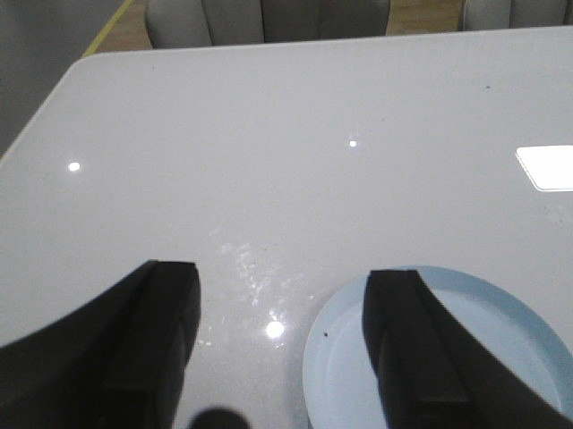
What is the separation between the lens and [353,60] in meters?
0.686

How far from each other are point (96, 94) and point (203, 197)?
0.298 meters

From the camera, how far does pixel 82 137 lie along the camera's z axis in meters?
0.564

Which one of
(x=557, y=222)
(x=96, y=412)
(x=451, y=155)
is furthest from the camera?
(x=451, y=155)

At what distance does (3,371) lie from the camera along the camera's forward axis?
66 mm

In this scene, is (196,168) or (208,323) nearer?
(208,323)

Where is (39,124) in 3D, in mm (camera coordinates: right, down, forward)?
(-330, -93, 590)

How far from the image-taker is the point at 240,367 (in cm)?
32.8

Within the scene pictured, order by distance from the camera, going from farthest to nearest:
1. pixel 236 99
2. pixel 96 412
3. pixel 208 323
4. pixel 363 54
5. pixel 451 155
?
1. pixel 363 54
2. pixel 236 99
3. pixel 451 155
4. pixel 208 323
5. pixel 96 412

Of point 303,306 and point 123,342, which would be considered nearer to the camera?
point 123,342

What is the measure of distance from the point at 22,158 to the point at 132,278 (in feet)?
1.720

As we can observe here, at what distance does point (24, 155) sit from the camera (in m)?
0.540

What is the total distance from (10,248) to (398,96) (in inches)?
19.29

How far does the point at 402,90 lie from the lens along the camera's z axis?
2.005ft

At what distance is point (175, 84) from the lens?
65.7cm

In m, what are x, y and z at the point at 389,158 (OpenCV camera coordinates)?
(0.117, -0.041, 0.502)

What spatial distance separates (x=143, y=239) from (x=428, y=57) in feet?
1.651

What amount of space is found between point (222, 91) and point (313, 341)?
411 millimetres

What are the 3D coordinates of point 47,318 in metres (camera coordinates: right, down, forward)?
(-0.200, 0.103, 0.368)

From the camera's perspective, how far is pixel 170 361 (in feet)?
0.270

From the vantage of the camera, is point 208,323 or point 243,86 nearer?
point 208,323

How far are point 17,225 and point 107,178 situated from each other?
0.330 ft

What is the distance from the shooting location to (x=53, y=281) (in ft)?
1.301
